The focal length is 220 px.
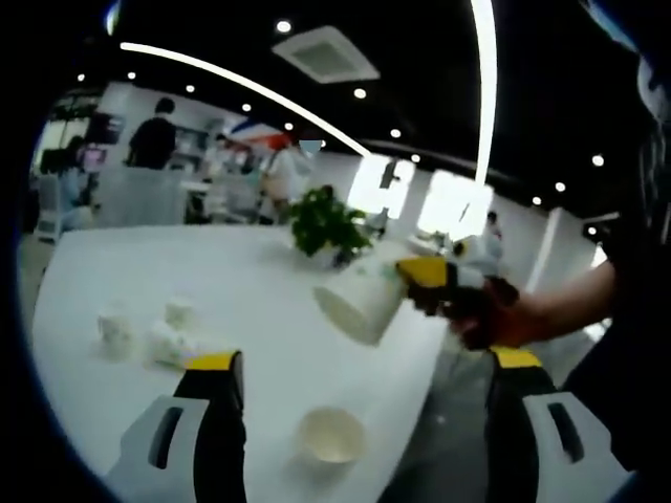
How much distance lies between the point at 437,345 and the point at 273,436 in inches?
20.24

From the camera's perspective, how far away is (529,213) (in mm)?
3905

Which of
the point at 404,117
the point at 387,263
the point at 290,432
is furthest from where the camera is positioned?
the point at 404,117

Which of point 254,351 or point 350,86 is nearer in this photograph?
point 254,351

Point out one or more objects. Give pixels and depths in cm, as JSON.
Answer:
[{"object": "white counter", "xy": [240, 304], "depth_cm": 49.0}]

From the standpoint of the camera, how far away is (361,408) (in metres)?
0.319

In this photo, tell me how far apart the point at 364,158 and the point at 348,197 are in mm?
1132

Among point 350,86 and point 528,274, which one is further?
point 528,274

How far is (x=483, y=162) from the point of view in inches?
134.77

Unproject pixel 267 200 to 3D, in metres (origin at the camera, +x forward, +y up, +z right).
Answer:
(1.501, 0.419, -0.669)

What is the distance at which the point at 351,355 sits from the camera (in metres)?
0.458

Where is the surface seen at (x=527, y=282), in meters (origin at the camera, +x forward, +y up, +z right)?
(3.837, -0.530, 3.666)

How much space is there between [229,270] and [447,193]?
509.6cm

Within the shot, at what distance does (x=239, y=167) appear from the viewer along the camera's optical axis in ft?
13.219

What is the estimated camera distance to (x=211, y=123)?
3271 millimetres

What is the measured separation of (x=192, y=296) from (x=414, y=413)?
0.557m

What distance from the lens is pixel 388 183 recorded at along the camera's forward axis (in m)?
2.203

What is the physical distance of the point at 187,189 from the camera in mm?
1982
